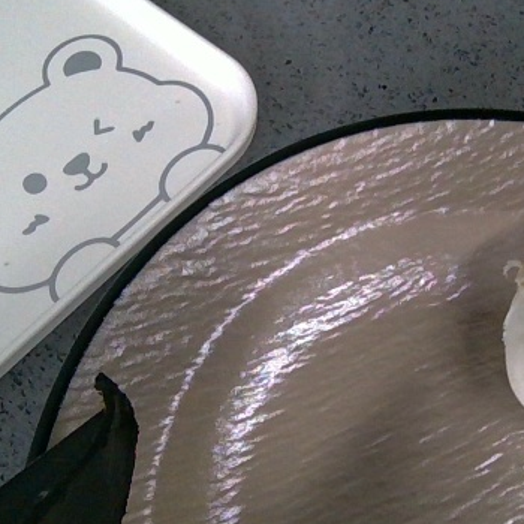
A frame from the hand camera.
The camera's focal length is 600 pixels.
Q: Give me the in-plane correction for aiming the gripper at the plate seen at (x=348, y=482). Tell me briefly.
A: It needs 0.2 cm left and 5.5 cm down.
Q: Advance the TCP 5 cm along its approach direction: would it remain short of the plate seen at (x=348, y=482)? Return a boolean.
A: false
